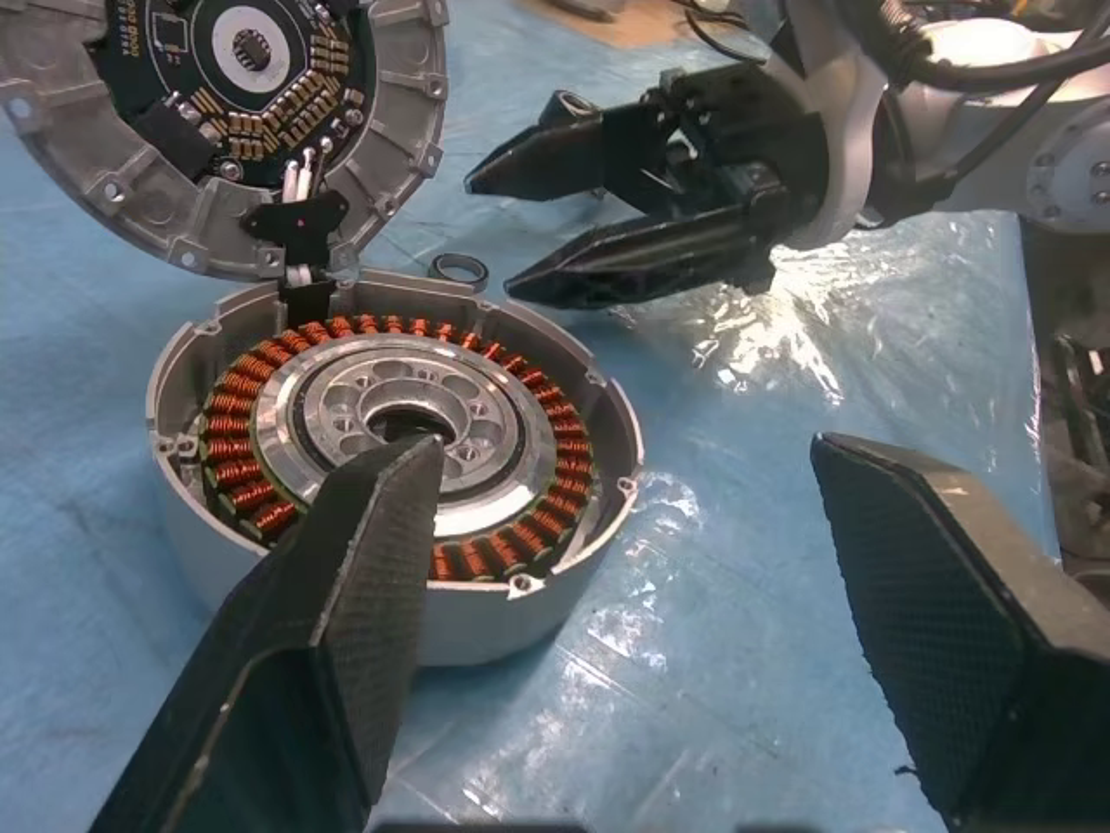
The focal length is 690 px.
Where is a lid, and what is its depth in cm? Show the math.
Pixel: (167, 111)
Endpoints: (23, 139), (437, 139)
Apparent size = 437 − 23 = 414 px
Real size ≈ 8.1 cm
Distance = focal length × real size / apparent size = 690 × 8.1 / 414 = 13.5 cm
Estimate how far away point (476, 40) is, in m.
0.485
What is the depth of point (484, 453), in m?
0.139
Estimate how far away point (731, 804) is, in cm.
13.1
